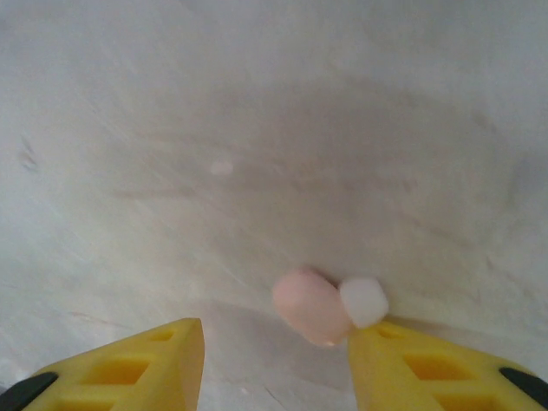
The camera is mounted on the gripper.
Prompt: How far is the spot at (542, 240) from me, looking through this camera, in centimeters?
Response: About 6.8 centimeters.

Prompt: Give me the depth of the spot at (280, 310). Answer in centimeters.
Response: About 8.9 centimeters.

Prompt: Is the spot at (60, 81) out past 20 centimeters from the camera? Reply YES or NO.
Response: NO.

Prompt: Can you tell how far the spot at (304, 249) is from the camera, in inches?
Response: About 3.4 inches.

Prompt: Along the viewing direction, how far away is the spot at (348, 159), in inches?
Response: About 2.8 inches.

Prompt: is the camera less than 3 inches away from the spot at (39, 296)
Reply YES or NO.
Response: NO.

